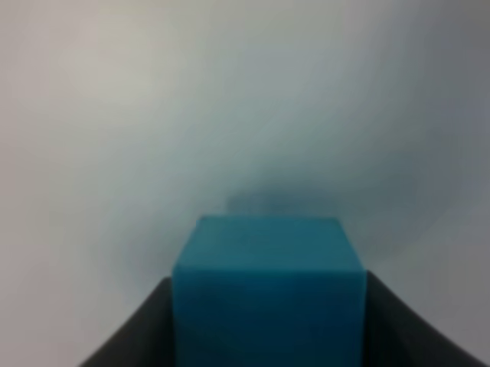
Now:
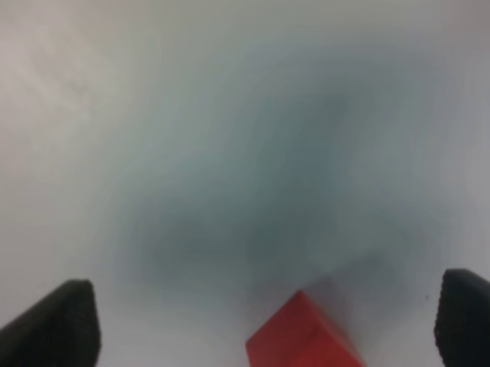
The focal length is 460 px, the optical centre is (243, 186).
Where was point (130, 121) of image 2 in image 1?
out of view
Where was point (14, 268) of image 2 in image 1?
out of view
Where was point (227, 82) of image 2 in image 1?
out of view
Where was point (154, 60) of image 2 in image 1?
out of view
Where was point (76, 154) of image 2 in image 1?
out of view
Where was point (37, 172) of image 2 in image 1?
out of view
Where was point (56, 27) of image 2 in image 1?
out of view
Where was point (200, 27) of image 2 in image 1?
out of view
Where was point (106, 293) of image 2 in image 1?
out of view
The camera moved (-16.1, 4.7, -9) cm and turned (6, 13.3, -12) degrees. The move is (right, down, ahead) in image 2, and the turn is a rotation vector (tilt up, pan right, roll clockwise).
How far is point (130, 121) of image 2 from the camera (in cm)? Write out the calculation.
Match in image 1: out of view, so can't triangulate
Depth ≈ 20.6 cm
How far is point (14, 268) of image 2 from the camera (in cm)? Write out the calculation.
Match in image 1: out of view, so can't triangulate
Depth ≈ 21.0 cm
